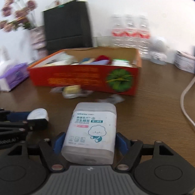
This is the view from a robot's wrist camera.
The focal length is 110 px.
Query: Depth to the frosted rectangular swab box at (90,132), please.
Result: Approx. 11.5 centimetres.
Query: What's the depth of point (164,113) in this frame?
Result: Approx. 19.9 centimetres.
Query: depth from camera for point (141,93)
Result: Approx. 26.0 centimetres.
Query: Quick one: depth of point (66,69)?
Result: Approx. 26.1 centimetres.
